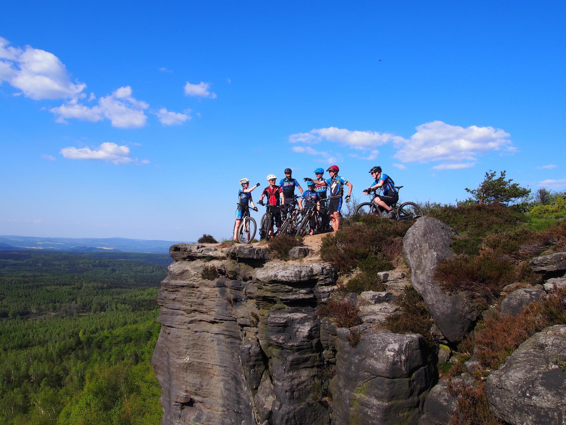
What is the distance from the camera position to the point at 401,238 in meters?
12.6

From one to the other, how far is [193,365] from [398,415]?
1077 centimetres

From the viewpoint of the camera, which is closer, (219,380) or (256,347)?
(256,347)

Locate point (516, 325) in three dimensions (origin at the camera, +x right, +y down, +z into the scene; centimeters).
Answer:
(498, 241, 761)

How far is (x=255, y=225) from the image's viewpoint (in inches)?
648

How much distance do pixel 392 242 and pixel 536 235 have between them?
422 cm

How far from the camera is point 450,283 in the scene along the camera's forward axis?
9.75 metres

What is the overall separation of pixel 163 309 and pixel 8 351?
7983 centimetres

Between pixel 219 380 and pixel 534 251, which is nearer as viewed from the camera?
pixel 534 251

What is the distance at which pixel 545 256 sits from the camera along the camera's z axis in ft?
28.4

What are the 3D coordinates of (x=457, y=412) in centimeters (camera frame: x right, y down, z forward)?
(373, 427, 766)

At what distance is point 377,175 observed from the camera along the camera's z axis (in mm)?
14297

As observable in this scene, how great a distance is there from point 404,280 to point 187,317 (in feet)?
34.0

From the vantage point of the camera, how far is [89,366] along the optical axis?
59.6 m

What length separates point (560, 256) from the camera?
8.40m

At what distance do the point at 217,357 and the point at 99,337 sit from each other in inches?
2685

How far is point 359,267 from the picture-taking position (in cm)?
1259

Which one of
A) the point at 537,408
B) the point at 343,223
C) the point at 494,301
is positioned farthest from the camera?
the point at 343,223

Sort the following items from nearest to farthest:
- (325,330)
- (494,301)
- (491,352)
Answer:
(491,352)
(494,301)
(325,330)

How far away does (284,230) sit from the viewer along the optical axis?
16.3m

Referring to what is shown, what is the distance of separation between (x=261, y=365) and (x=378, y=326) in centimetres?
498

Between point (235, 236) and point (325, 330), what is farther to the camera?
point (235, 236)

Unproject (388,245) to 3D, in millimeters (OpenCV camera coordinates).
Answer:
(3757, 1196, 12781)
